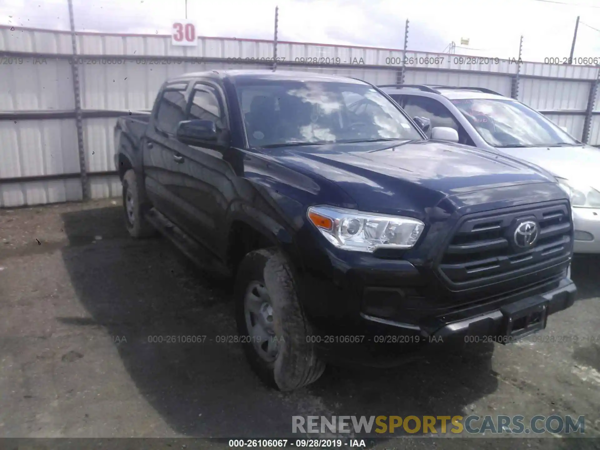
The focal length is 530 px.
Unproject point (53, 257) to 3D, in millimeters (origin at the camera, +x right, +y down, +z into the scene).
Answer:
(-2653, 352, 5660)

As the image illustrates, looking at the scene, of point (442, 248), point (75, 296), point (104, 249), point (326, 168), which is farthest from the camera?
point (104, 249)

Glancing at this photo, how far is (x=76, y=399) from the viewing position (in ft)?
10.3

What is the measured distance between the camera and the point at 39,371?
343 cm

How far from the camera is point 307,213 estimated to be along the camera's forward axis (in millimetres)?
2736

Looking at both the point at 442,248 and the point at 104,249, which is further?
the point at 104,249

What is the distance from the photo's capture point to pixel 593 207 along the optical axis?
15.2 ft

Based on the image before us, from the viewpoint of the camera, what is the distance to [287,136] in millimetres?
3715

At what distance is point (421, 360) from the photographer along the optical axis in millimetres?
2699

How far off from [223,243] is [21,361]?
1566 millimetres

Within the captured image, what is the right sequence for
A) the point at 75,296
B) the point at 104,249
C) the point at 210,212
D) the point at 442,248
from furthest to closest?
the point at 104,249 → the point at 75,296 → the point at 210,212 → the point at 442,248

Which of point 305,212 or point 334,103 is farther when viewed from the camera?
point 334,103

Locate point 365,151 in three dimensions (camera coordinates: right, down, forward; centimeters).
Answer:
(45, -50, 356)

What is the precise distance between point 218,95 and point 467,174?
6.44 ft

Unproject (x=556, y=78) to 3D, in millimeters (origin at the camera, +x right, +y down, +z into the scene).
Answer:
(6109, -3491, 12492)

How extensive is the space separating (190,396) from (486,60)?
10669mm

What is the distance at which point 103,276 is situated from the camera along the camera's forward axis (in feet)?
16.8

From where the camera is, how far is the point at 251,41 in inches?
346

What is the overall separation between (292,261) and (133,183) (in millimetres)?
3582

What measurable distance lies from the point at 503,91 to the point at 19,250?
10.3 m

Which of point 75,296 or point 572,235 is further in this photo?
point 75,296

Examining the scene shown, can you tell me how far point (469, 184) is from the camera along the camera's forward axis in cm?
283

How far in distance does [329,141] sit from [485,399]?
2.00 metres
